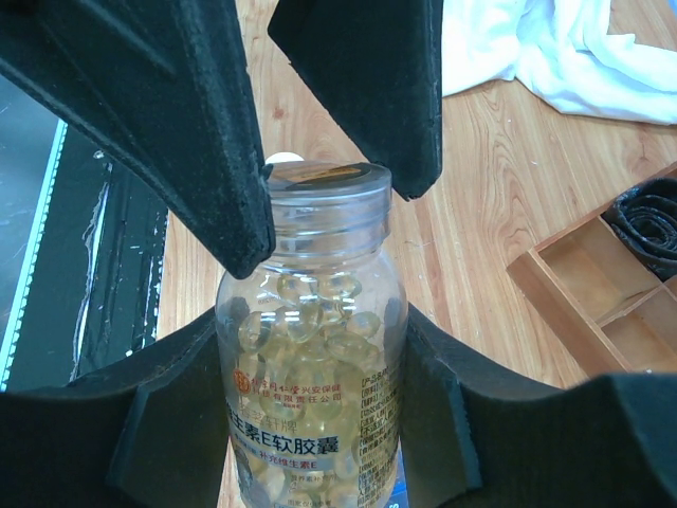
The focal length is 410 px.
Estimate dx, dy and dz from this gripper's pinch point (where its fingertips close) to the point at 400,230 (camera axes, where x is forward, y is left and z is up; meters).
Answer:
(0.280, -0.074, 0.041)

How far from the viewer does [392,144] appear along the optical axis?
0.118 metres

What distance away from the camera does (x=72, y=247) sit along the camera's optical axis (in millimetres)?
394

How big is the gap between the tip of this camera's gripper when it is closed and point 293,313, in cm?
6.0

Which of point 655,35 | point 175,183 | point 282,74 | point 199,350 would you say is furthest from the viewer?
point 655,35

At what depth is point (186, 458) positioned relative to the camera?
0.088m

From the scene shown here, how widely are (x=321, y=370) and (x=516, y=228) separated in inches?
15.86

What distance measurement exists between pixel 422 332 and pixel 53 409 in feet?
0.260

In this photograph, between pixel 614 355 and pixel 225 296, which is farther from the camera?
pixel 614 355

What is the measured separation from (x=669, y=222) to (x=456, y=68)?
0.294m

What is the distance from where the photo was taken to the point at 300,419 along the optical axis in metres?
0.094

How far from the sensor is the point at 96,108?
0.077m

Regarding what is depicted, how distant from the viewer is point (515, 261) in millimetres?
397

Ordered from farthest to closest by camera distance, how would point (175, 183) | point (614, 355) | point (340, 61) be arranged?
point (614, 355) > point (340, 61) > point (175, 183)

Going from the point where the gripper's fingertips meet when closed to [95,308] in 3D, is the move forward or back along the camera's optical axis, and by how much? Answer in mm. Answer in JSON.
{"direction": "forward", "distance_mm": 224}

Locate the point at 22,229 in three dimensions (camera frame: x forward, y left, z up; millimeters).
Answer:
(397, 305, 22)

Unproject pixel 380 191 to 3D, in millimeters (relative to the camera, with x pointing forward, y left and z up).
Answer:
(87, -9, 13)

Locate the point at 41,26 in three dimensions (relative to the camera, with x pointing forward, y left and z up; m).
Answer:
(0.077, 0.056, 0.043)

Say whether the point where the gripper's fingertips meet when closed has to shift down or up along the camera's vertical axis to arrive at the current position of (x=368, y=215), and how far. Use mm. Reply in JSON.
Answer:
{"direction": "up", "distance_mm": 27}

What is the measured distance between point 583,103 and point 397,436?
52.5 centimetres

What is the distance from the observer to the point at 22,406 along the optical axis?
0.043m

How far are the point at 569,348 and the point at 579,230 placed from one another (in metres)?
0.115

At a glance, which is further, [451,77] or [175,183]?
[451,77]

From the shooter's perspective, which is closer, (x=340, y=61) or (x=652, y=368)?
(x=340, y=61)

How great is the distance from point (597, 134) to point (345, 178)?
0.535m

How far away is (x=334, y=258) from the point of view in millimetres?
87

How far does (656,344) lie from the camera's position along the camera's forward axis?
0.391 meters
